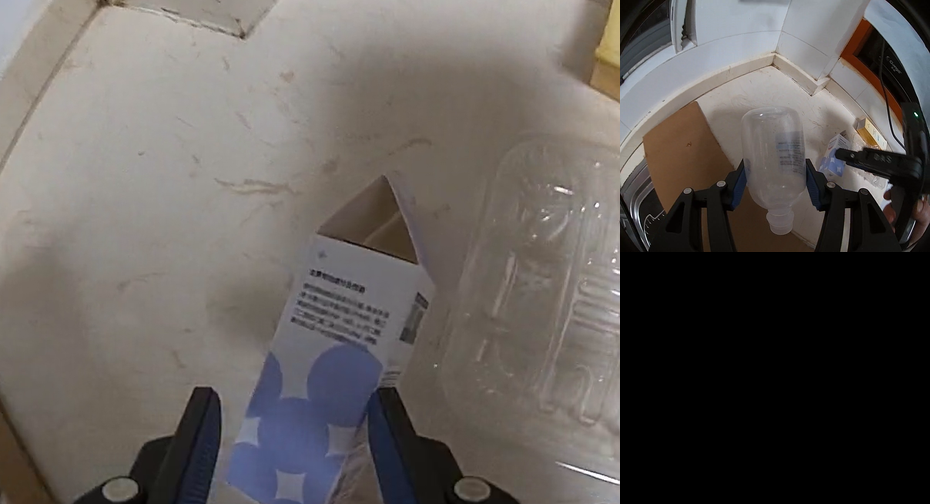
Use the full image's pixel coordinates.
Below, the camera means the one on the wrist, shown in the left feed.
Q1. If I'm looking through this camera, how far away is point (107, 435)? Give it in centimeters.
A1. 19.4

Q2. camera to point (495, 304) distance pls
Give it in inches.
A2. 5.8

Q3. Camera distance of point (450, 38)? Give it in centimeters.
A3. 17.6

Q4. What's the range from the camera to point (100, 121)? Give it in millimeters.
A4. 249

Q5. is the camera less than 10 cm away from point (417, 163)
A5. No.

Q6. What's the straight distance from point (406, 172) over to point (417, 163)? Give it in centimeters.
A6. 0.5

